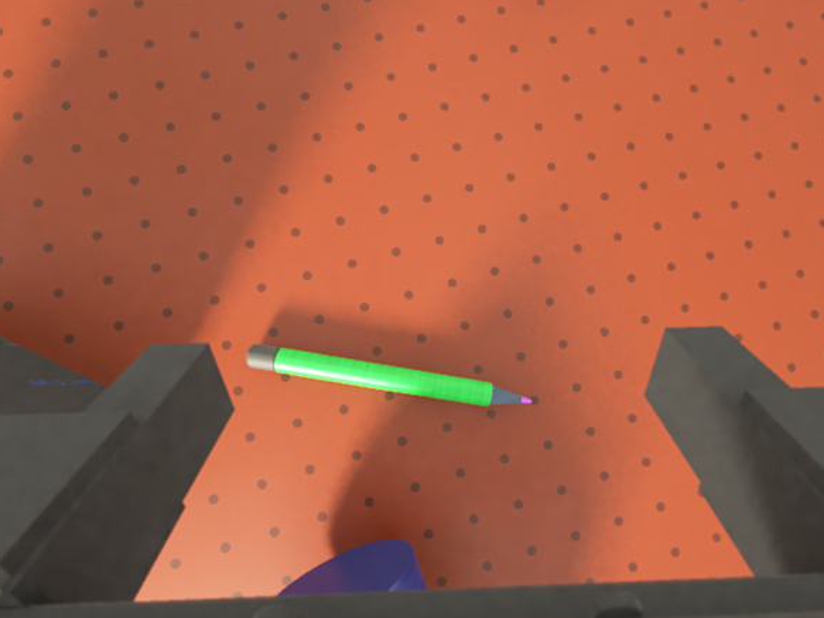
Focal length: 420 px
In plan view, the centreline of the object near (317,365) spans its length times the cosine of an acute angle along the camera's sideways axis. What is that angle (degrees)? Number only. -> 10
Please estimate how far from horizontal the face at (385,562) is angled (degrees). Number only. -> 90
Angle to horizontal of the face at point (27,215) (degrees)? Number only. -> 0
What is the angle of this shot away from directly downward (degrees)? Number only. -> 9
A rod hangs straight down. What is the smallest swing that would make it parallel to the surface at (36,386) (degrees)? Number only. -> 0
